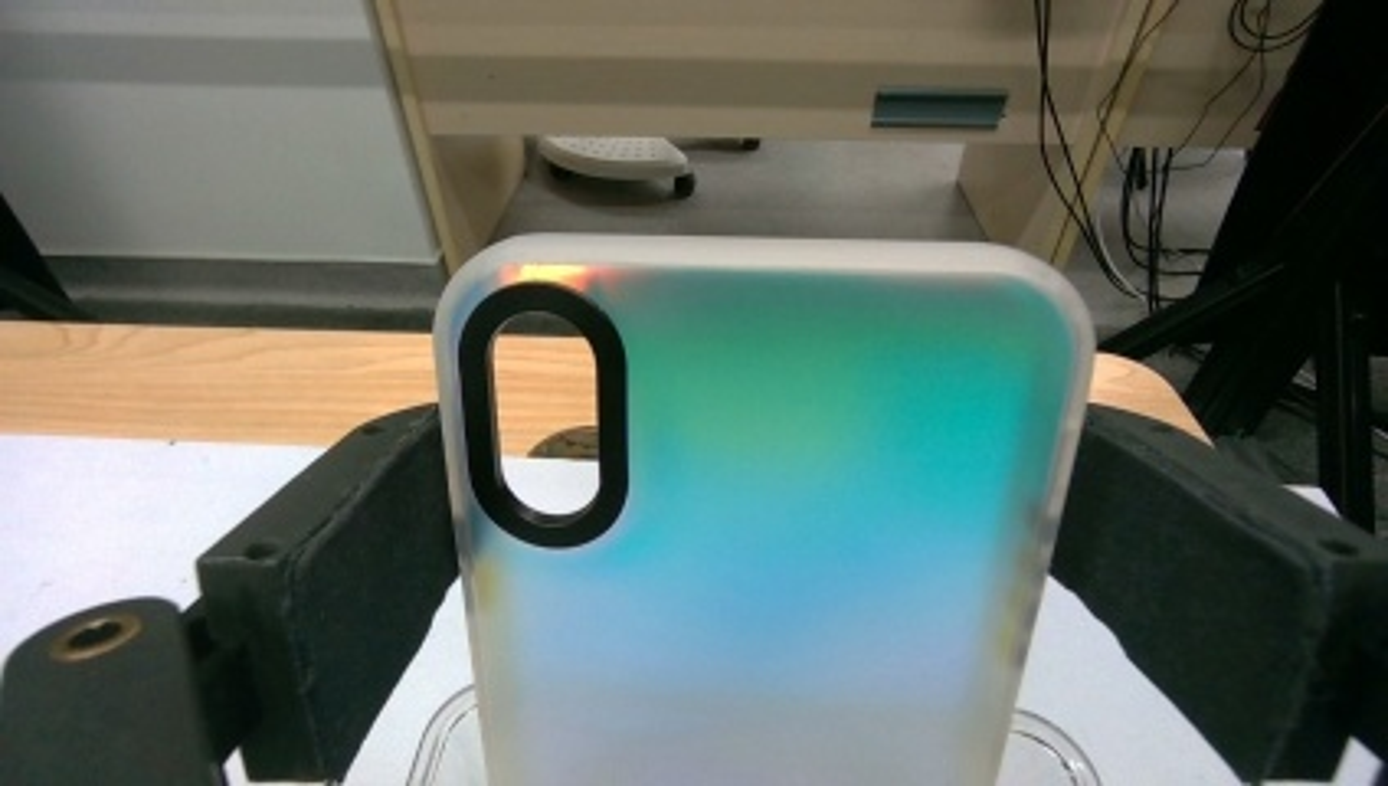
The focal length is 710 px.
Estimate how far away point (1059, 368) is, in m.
0.066
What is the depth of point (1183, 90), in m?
1.122
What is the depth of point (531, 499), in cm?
23.9
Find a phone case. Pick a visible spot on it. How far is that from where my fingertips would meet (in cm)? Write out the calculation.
Where the fingertips would meet: pixel (748, 433), depth ~ 11.2 cm
Phone case: pixel (754, 627), depth ~ 8.1 cm
Ahead = object depth - fingertip depth = 8.1 - 11.2 = -3.1 cm
Right of the fingertips ~ -0.2 cm
Down from the fingertips ~ 2.0 cm
Total distance = sqrt(ahead**2 + right**2 + down**2) = sqrt((-3.1)**2 + (-0.2)**2 + 2.0**2) = 3.7 cm
